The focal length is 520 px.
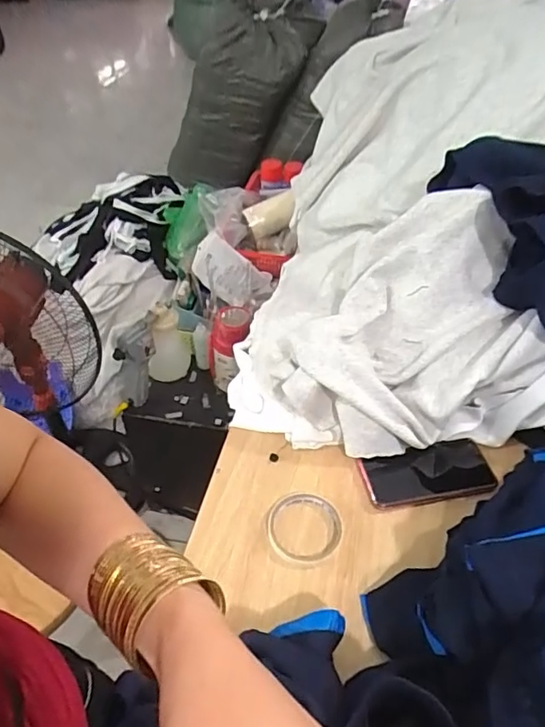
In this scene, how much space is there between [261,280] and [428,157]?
0.577 metres

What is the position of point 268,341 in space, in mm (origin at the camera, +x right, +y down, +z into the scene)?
(-6, -31, 752)

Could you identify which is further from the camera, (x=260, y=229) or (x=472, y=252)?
(x=260, y=229)

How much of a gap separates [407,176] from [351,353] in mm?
416

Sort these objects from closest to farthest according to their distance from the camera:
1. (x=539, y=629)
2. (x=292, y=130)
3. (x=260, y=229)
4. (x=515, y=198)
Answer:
1. (x=539, y=629)
2. (x=515, y=198)
3. (x=260, y=229)
4. (x=292, y=130)

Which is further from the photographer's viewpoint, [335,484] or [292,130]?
[292,130]

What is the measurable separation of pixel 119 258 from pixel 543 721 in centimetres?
158.7

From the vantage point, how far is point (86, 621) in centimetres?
65.1

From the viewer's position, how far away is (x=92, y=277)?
1.666 m

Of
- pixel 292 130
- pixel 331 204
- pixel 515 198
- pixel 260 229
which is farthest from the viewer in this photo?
pixel 292 130

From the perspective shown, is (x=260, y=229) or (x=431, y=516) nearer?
(x=431, y=516)

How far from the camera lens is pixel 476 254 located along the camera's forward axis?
65.8cm

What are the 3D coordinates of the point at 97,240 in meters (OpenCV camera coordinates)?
(-0.558, -0.393, 1.669)

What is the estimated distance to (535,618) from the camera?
0.397m

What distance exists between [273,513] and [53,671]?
293 mm

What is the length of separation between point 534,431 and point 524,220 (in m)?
0.271

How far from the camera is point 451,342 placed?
2.174 feet

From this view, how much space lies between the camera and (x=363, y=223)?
0.821 metres

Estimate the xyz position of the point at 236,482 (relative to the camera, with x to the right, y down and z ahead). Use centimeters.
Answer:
(-4.5, 15.1, 66.4)

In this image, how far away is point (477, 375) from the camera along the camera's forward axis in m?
0.635

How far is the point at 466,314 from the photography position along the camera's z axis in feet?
2.194

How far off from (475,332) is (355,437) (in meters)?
0.201

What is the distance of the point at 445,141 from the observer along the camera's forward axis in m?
0.841
